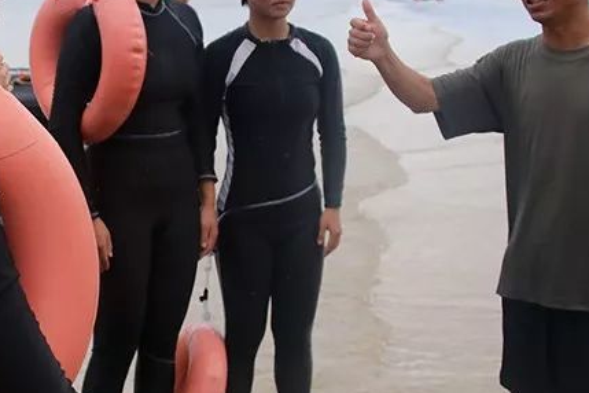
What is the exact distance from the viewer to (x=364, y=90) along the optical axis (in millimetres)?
21476

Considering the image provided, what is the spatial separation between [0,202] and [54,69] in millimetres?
2993

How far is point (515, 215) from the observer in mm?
4222

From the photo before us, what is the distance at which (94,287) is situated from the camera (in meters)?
2.24

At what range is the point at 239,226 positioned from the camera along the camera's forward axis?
5.18m

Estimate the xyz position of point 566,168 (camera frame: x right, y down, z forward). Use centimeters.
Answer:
(91, -10, 400)

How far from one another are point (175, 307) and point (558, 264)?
168cm

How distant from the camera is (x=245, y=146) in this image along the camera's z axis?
5.13 m

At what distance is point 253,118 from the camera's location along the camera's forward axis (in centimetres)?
511

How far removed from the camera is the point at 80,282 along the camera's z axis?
86.7 inches

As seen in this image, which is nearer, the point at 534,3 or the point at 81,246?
the point at 81,246

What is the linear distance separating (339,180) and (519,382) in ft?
5.03

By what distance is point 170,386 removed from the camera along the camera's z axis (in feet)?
16.7

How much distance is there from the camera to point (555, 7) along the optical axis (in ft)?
13.0

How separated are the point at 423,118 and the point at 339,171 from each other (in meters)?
12.0

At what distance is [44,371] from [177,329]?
2992mm

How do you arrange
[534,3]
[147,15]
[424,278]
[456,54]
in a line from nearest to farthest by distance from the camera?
[534,3] < [147,15] < [424,278] < [456,54]

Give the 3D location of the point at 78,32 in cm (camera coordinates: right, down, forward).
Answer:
(-89, -68, 465)

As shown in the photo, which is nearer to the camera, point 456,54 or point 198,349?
point 198,349

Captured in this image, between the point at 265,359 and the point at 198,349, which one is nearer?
the point at 198,349

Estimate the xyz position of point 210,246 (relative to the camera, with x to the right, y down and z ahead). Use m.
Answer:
(-0.38, 0.23, 5.15)

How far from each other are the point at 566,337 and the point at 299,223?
4.89 ft

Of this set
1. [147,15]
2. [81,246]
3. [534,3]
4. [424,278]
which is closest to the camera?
[81,246]
